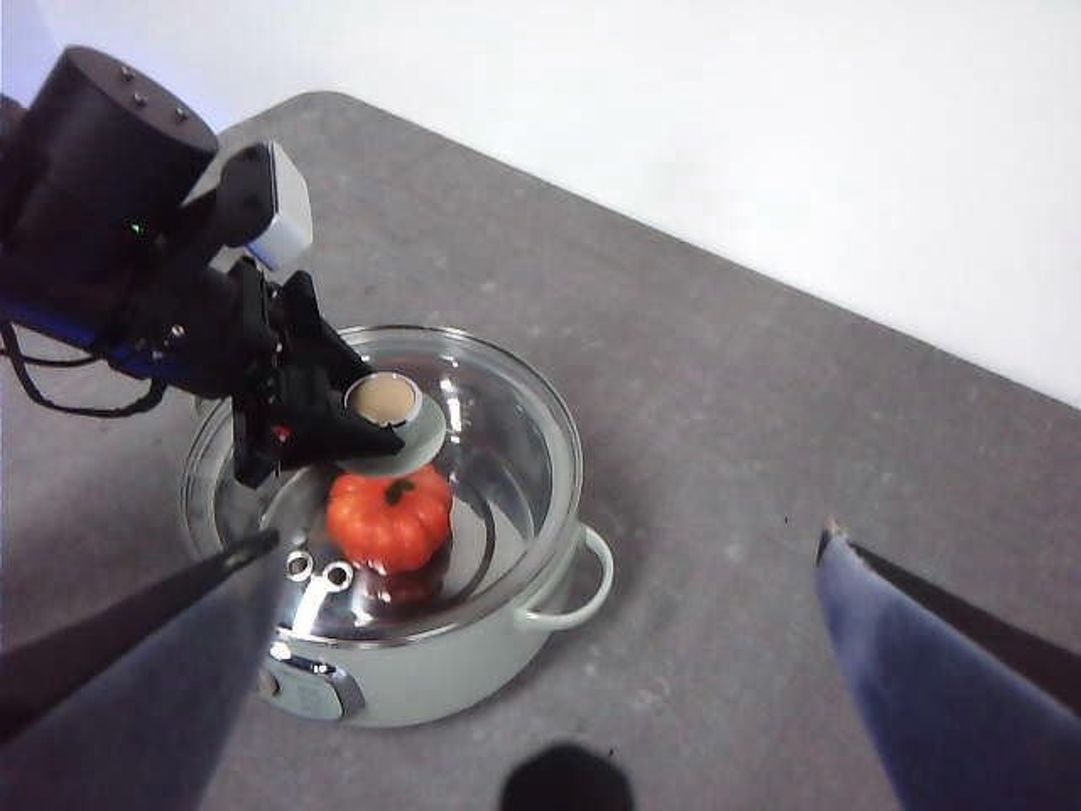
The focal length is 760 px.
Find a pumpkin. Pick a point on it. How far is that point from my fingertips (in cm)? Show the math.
Where the fingertips would meet: pixel (553, 550), depth ≈ 13.4 cm
Pumpkin: pixel (391, 519), depth ≈ 47.3 cm
Forward = object depth − fingertip depth = 47.3 − 13.4 = 33.9 cm
Right of the fingertips ≈ -10.1 cm
Down from the fingertips ≈ 4.7 cm
Straight-line distance = √(forward² + right² + down²) = √(33.9² + (-10.1)² + 4.7²) = 35.7 cm
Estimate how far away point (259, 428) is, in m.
0.381
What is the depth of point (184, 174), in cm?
31.1
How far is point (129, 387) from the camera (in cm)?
66.6
